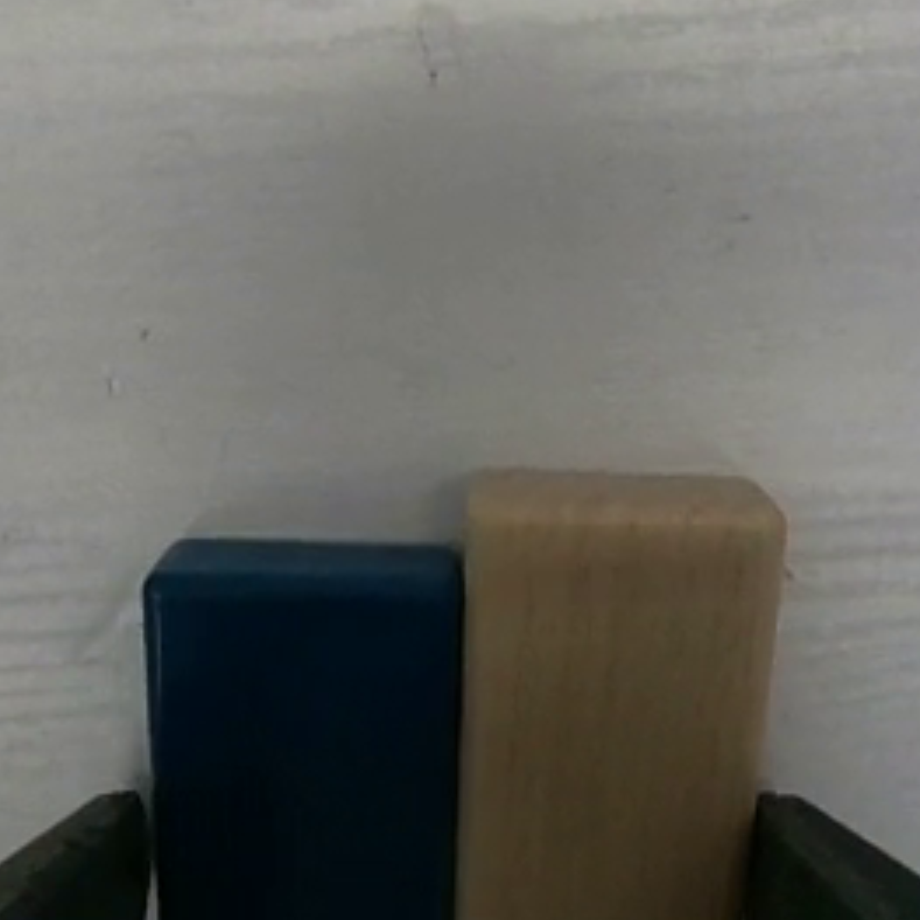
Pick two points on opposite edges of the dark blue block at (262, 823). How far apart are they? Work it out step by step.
Actual size ≈ 2.9 cm
Opposite edges: (155, 823), (453, 823)
Apparent size = 453 - 155 = 298 px
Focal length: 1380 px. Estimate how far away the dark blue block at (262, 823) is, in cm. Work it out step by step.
Distance = focal length × actual size / apparent size = 1380 × 2.9 / 298 = 13.4 cm
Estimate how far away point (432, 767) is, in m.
0.132
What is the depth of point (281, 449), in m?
0.136
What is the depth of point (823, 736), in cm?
14.7
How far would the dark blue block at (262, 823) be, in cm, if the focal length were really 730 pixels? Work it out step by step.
Distance = focal length × actual size / apparent size = 730 × 2.9 / 298 = 7.1 cm
